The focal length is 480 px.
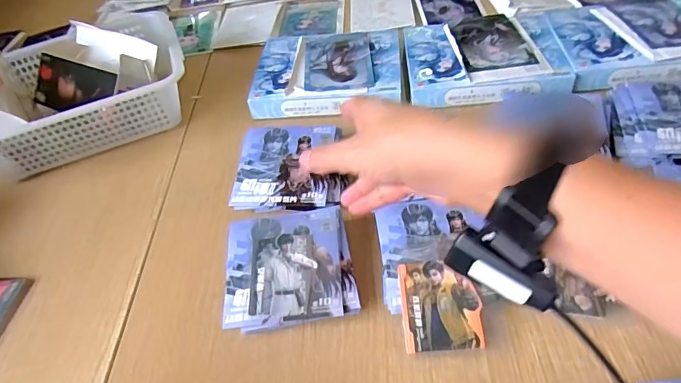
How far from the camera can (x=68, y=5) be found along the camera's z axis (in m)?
1.447

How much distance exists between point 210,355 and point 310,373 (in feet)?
0.372

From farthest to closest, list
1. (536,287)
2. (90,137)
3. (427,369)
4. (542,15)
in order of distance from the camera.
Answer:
1. (542,15)
2. (90,137)
3. (427,369)
4. (536,287)

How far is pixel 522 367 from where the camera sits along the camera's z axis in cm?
47.1

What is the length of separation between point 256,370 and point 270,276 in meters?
0.099

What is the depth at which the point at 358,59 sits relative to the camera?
79.9cm

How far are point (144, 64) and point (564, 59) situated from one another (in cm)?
65.7

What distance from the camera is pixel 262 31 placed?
97.7cm

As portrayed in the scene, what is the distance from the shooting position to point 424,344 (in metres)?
0.488

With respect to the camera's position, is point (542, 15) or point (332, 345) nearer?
point (332, 345)

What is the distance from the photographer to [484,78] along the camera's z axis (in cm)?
73.1

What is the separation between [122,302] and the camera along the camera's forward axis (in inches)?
22.64

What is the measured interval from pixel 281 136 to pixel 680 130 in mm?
525

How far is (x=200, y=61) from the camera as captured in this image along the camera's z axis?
933 mm

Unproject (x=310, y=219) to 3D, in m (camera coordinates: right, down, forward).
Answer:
(-0.035, 0.034, 0.575)

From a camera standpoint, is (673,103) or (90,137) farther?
(90,137)

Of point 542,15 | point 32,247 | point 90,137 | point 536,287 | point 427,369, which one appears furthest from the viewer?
point 542,15

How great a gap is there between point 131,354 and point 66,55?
0.526 metres

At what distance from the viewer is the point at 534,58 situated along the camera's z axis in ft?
2.475

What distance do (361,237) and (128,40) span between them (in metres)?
0.498

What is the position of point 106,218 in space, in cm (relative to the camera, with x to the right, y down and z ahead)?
(-32.3, 3.7, 66.9)

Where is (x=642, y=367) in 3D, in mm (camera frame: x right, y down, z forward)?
(284, 166, 455)

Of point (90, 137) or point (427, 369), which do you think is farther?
point (90, 137)
